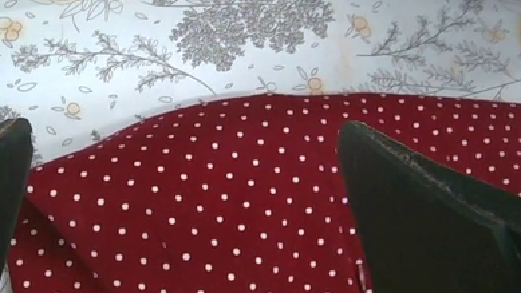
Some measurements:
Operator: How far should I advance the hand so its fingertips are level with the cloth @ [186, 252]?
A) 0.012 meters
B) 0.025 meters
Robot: A
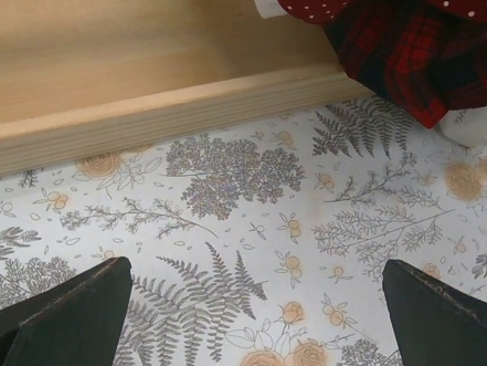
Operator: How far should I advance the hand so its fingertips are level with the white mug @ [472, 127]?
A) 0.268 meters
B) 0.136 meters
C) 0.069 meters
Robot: A
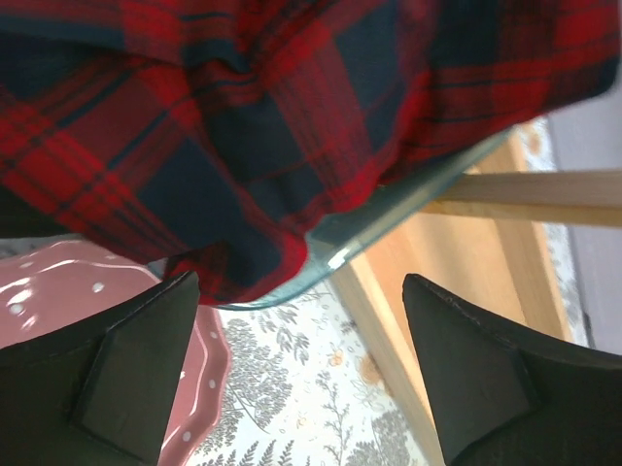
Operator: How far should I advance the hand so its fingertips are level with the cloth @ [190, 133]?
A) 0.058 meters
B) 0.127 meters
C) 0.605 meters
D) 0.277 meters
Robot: A
